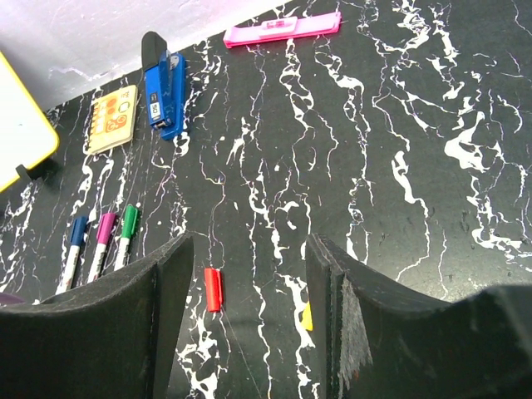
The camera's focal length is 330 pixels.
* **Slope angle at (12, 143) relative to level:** 31 degrees
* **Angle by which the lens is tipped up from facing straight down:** 33 degrees
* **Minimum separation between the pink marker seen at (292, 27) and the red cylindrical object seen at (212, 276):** 29.5 cm
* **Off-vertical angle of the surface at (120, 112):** 86 degrees
